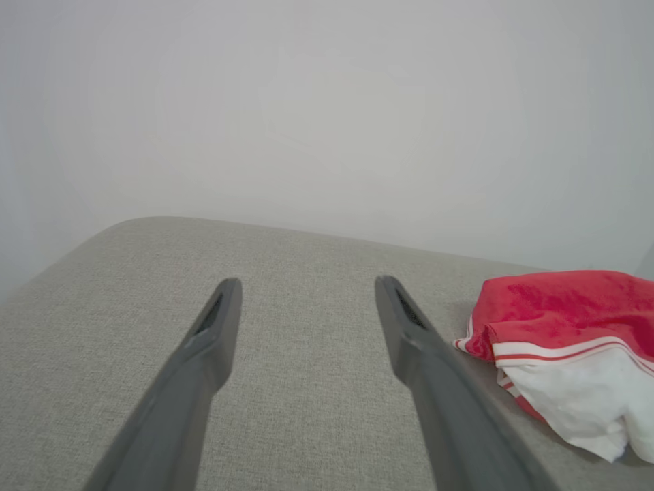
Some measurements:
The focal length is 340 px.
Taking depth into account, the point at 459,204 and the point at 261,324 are fifty-one centimetres apart.
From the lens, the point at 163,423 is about six centimetres away.
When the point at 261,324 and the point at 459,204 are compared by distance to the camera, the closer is the point at 261,324.
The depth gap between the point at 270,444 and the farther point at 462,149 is thirty-nine centimetres.
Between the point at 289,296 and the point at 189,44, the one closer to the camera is the point at 289,296.
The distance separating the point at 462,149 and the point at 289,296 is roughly forty-five centimetres.
